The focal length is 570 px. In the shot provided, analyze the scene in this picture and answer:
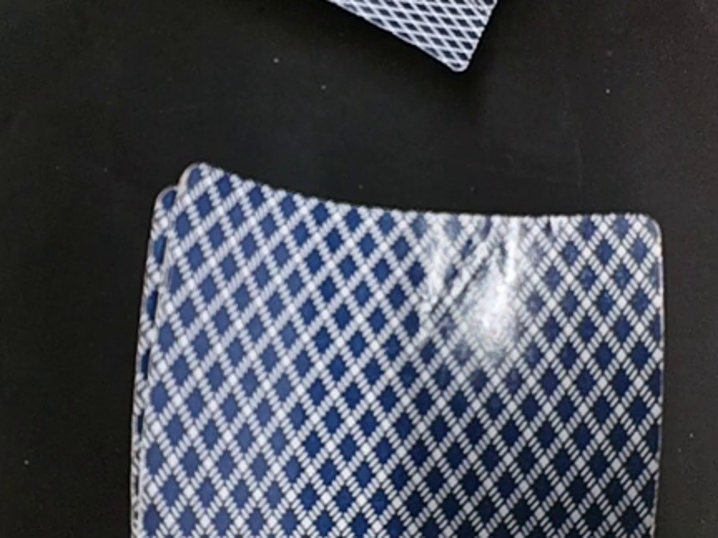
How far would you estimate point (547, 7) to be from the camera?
5.25 inches

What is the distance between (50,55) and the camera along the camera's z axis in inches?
3.89

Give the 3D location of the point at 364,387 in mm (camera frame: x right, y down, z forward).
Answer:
(1, 13, 60)

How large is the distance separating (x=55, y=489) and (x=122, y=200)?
5.6 cm

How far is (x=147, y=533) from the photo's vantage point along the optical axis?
0.050m

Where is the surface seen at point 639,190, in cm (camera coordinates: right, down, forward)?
(7.1, -2.1, 13.2)

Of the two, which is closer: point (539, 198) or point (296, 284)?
point (296, 284)

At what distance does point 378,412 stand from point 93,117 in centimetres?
8.3

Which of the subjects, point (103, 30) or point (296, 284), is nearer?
point (296, 284)

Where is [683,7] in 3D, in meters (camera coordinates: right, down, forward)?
(0.101, -0.083, 0.144)

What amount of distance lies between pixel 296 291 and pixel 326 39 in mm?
80

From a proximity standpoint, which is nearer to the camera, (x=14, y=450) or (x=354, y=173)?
(x=14, y=450)

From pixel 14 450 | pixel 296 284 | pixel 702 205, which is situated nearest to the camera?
pixel 296 284

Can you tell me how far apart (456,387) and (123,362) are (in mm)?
67

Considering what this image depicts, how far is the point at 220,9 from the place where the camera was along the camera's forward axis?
11.5 centimetres

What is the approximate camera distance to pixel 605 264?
0.064 metres

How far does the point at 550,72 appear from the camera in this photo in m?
0.131

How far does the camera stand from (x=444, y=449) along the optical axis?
59 millimetres

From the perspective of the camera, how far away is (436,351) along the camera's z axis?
0.062m

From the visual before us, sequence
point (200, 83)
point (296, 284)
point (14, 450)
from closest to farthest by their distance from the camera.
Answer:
point (296, 284) < point (14, 450) < point (200, 83)

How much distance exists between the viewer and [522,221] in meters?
0.067

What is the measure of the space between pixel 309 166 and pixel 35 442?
0.252 ft

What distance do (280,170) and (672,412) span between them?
11.2cm
